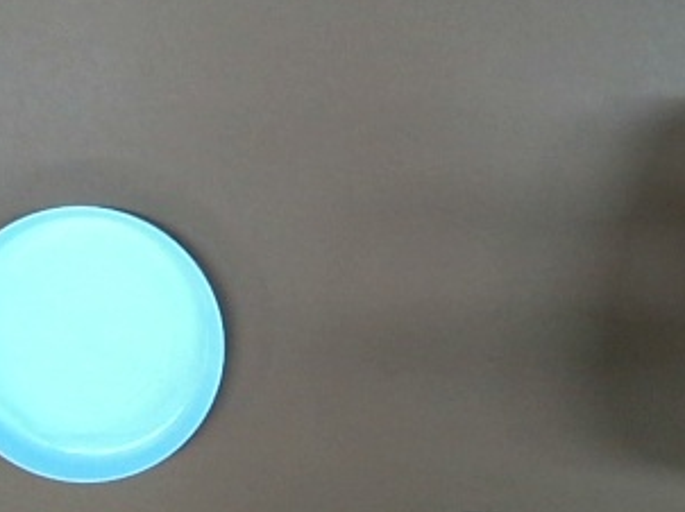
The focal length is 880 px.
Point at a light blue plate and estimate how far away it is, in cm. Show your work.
Position in the image: (80, 322)
Endpoints: (82, 207), (82, 481)
Apparent span = 481 − 207 = 274 px
Actual span ≈ 18.5 cm
Distance = focal length × actual span / apparent span = 880 × 18.5 / 274 = 59.4 cm
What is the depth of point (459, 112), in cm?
58.0
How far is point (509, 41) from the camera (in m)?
0.57
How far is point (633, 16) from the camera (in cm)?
57.3
